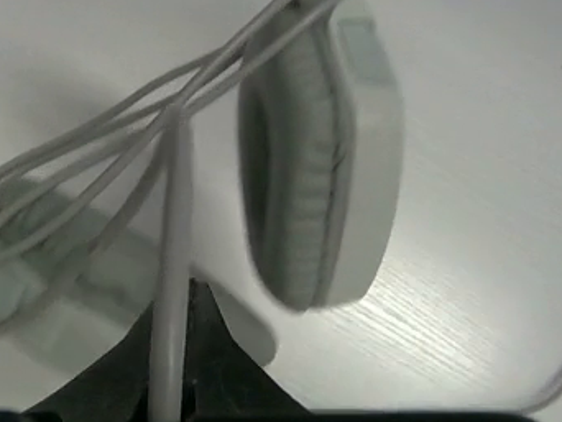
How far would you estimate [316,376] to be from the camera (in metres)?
0.400

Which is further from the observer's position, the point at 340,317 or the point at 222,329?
the point at 340,317

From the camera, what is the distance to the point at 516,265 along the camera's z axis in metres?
0.446

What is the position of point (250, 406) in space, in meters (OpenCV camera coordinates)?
(-0.004, 0.024, 0.079)

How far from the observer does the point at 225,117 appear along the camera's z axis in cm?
42.6

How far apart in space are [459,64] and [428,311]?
0.176m

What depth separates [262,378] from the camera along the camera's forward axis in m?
0.091

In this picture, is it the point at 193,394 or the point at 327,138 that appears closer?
the point at 193,394

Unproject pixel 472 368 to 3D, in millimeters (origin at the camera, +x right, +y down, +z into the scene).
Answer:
(119, 99, 423)

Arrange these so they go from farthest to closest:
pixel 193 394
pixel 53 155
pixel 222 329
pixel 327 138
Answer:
pixel 53 155
pixel 327 138
pixel 222 329
pixel 193 394

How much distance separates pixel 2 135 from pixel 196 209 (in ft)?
0.429

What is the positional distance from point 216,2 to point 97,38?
8.5 cm

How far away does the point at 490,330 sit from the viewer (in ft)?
1.415

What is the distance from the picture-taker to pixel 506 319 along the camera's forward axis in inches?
17.15

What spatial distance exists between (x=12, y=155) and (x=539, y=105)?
36.2 centimetres

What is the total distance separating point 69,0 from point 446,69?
0.263 meters

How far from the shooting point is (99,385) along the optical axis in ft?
0.280

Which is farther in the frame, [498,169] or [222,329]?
[498,169]

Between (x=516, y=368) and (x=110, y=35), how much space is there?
34.0 cm

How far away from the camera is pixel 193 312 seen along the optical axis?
0.122 m

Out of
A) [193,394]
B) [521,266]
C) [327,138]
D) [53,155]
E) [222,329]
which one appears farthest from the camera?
[521,266]

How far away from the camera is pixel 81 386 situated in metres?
0.086

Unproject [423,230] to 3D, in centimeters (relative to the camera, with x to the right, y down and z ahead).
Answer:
(9.1, 1.3, 43.7)
